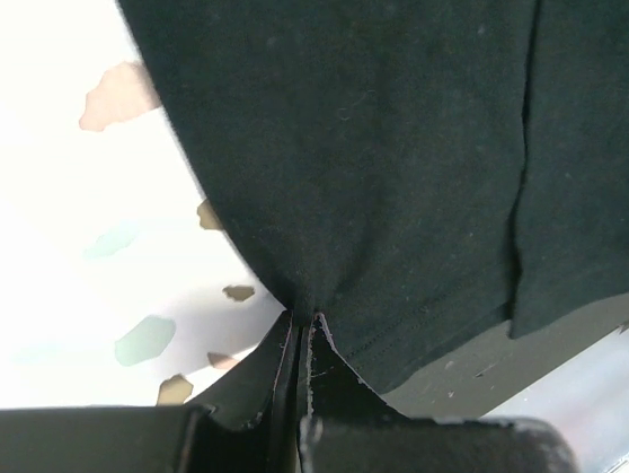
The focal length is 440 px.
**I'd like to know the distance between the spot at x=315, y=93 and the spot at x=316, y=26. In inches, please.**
It's about 0.6 inches.

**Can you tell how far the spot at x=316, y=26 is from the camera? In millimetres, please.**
It's 99 millimetres away.

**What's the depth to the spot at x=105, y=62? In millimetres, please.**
I'd estimate 83 millimetres.

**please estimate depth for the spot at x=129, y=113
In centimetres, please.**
That's 8.9 centimetres.

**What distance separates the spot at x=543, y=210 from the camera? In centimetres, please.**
It's about 17.8 centimetres away.

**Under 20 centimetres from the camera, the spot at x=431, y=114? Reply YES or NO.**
YES.

